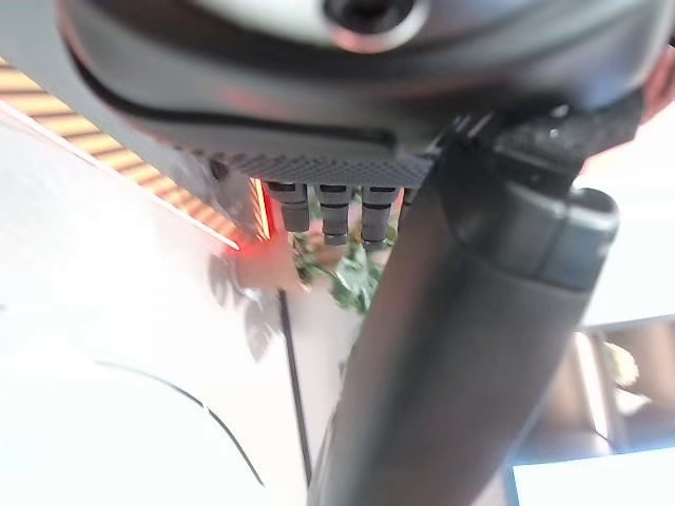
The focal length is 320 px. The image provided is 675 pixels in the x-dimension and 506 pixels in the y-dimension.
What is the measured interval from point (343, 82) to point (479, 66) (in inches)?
0.81

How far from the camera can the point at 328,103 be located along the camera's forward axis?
0.054 meters

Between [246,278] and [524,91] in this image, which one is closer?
[524,91]

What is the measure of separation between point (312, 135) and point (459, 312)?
0.042 metres

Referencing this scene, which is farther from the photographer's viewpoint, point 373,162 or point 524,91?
point 373,162

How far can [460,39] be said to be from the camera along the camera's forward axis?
0.045 meters

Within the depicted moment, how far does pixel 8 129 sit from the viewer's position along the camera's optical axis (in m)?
0.564

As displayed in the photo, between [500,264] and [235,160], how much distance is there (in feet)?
0.200

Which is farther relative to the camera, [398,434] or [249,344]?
[249,344]

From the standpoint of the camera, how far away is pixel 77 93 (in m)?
0.720

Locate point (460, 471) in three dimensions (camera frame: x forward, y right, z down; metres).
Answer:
(0.060, 0.020, 0.039)

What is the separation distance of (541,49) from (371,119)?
26 millimetres

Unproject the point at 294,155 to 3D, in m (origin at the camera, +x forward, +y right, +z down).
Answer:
(0.069, -0.012, -0.024)

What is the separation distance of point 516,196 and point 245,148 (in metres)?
0.053

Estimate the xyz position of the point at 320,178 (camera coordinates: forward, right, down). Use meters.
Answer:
(0.082, -0.008, -0.022)

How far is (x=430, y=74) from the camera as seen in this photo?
49 millimetres

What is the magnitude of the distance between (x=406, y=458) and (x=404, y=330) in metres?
0.026

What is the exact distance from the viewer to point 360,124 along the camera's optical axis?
0.191 feet

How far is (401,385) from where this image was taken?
6.3 centimetres

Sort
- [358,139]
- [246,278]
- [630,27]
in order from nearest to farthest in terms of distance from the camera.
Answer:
[630,27], [358,139], [246,278]

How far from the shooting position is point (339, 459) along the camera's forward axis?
0.244 feet

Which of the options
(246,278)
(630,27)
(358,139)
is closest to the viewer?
(630,27)

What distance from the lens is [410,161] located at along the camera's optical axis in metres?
0.067
